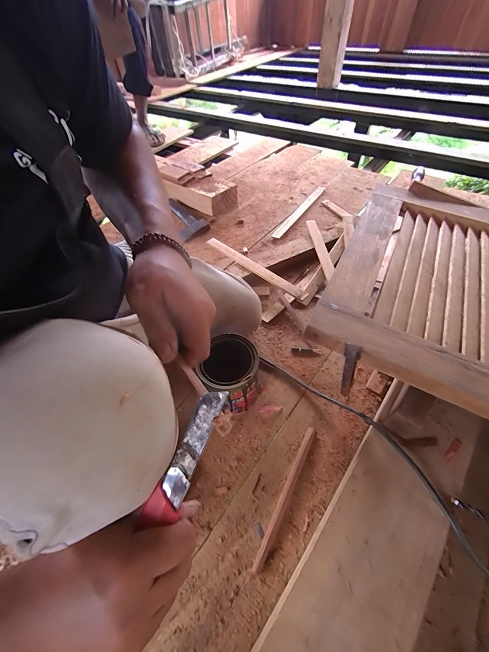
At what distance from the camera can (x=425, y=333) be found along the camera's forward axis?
400 mm

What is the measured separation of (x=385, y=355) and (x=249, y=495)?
0.312 m

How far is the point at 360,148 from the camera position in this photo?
145.4 cm

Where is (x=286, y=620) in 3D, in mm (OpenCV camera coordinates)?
(46, 328, 292)

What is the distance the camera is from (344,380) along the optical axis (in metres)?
0.406

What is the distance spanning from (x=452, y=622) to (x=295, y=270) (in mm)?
691

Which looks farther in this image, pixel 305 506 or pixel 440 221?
pixel 440 221

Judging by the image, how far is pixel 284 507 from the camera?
1.385 feet

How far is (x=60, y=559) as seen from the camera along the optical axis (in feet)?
0.590

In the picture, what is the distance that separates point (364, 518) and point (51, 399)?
1.284ft

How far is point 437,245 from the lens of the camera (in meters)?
0.522

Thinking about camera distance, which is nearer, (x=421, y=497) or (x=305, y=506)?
(x=421, y=497)

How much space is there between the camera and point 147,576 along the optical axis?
0.171m

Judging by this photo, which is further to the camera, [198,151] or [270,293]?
[198,151]

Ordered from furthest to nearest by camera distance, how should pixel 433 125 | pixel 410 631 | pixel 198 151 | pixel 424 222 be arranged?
pixel 433 125 → pixel 198 151 → pixel 424 222 → pixel 410 631

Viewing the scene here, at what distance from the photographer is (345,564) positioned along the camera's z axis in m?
0.317

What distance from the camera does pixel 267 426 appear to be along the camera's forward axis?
503 mm

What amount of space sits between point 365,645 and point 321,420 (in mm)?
275

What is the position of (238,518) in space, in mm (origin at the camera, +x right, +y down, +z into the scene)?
(-9, 304, 414)

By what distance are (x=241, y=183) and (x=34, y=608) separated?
125.2 cm

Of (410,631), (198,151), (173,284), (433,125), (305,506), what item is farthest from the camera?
(433,125)

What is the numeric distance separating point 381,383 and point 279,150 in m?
1.264

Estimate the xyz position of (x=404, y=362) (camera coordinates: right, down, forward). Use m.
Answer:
(0.219, 0.049, 0.358)
